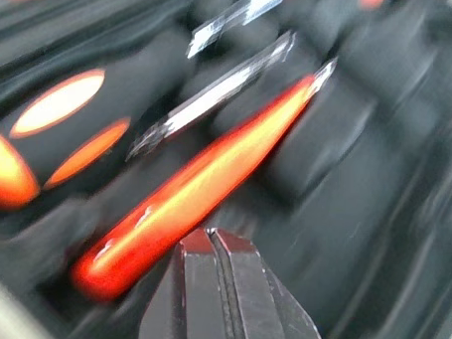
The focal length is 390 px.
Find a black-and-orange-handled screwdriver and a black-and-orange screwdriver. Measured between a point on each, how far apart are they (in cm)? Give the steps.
Black-and-orange-handled screwdriver: pixel (109, 268), depth ~ 9.6 cm
Black-and-orange screwdriver: pixel (67, 131), depth ~ 10.6 cm
Gap across the image ~ 3.9 cm
Depth gap = 10.6 - 9.6 = 1.0 cm
Distance = sqrt(gap across the image**2 + depth gap**2) = sqrt(3.9**2 + 1.0**2) = 4.0 cm
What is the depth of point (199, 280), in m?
0.069
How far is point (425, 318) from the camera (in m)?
0.103
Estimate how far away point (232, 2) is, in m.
0.145
